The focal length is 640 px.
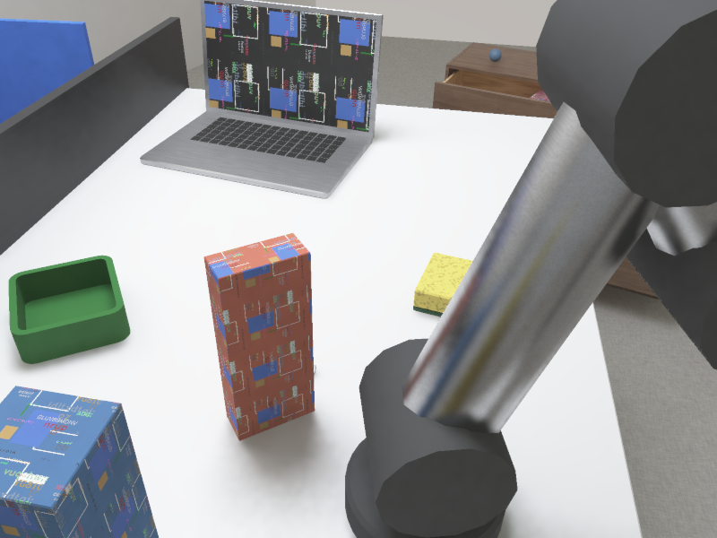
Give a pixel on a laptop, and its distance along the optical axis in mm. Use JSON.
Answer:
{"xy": [280, 97], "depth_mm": 1218}

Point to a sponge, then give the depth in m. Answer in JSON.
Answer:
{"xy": [439, 283], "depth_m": 0.792}

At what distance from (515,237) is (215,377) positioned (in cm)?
41.6

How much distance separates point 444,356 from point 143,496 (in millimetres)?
232

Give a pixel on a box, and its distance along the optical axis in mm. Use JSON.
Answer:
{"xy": [263, 332], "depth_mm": 568}

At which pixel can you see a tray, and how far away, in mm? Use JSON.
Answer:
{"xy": [64, 302], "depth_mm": 793}

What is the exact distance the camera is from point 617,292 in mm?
2329

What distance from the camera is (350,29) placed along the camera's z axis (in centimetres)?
111.8

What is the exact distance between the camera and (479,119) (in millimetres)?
1306

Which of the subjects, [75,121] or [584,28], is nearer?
[584,28]

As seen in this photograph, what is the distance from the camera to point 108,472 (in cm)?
39.4

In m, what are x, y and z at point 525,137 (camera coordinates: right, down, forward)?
(0.323, -0.254, 1.238)

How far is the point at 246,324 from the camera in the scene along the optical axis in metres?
0.553

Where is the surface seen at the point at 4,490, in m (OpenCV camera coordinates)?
(-0.191, 0.119, 0.346)

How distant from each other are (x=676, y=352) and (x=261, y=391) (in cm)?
185.2

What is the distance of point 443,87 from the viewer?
2086 millimetres

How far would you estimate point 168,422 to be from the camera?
2.118 feet

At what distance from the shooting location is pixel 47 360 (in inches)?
28.09

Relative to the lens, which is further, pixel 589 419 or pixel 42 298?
pixel 42 298

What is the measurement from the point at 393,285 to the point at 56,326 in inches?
15.92

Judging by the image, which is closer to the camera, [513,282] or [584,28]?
[584,28]
